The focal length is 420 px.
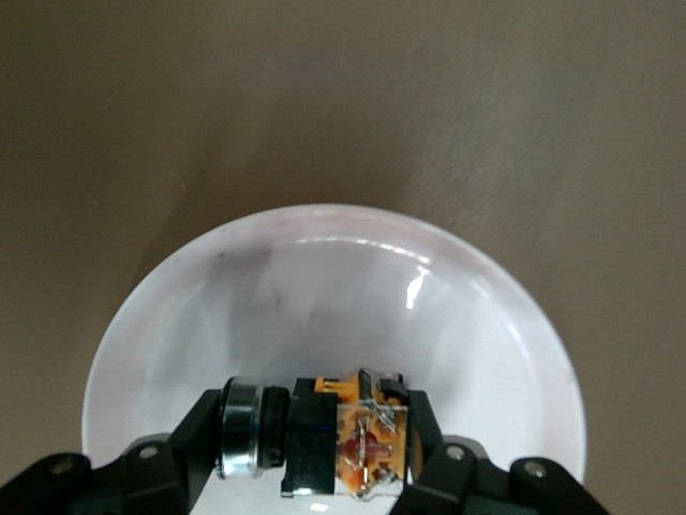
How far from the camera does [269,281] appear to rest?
0.519 ft

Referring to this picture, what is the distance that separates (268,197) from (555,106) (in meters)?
0.111

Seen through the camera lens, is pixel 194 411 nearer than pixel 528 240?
Yes

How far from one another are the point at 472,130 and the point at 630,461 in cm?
15.1

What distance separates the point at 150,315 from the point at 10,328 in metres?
0.069

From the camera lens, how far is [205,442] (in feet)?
0.435

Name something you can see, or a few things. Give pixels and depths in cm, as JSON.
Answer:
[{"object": "switch", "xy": [343, 440], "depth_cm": 13.5}, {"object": "plate", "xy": [322, 279], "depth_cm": 15.8}]

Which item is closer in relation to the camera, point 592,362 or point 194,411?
point 194,411

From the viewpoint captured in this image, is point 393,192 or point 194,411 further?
point 393,192

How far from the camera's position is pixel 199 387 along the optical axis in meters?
0.165

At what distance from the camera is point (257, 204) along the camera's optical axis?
0.159 meters

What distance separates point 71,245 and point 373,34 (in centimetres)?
14.2

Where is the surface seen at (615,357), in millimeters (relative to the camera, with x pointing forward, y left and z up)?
(164, -108, -39)

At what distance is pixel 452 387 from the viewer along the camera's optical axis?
0.161 m

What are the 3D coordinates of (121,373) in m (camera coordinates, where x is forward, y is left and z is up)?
(0.157, 0.086, -0.044)

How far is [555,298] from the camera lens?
0.161m

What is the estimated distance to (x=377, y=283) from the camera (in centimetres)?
15.7

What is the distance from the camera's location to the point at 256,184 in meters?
0.158
